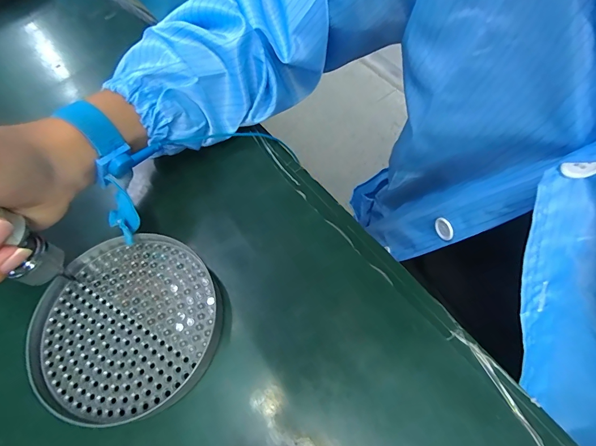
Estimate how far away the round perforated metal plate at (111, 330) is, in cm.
21.6
